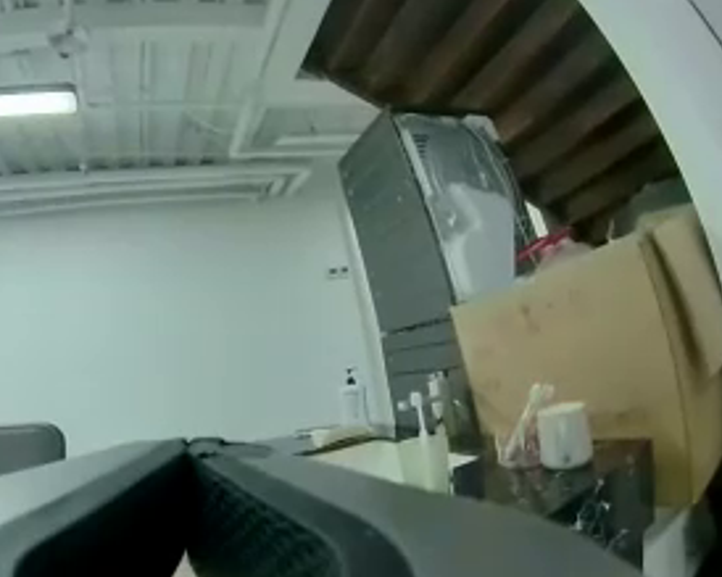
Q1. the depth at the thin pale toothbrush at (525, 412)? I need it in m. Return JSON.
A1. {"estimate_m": 0.72}

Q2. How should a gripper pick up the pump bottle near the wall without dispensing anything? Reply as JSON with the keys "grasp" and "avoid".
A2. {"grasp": "hold the body of the bottle and keep it upright", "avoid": "pressing down on the pump top"}

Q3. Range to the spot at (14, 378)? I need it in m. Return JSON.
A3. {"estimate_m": 2.03}

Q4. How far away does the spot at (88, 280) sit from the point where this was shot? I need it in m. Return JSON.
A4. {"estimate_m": 2.43}

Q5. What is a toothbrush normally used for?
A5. Cleaning teeth

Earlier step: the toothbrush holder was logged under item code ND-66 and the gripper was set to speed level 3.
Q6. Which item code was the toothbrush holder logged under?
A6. ND-66

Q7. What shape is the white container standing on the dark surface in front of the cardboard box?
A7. Roughly cylindrical

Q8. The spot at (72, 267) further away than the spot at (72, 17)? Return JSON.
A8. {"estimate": true}

